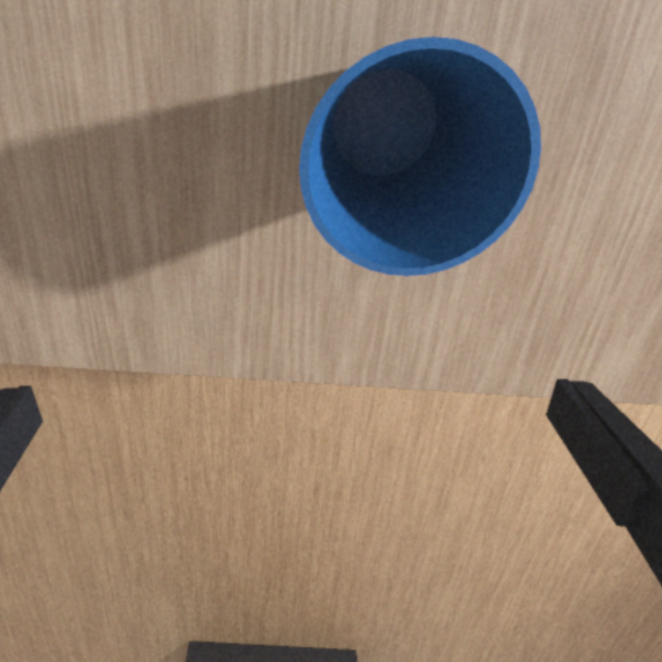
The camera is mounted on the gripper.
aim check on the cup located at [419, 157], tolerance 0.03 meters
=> No
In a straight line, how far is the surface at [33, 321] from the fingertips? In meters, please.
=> 0.254
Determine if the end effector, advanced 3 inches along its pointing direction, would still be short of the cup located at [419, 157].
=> Yes
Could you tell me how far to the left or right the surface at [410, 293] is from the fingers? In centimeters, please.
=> right: 6.5
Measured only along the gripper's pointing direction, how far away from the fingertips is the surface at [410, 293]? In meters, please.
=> 0.173
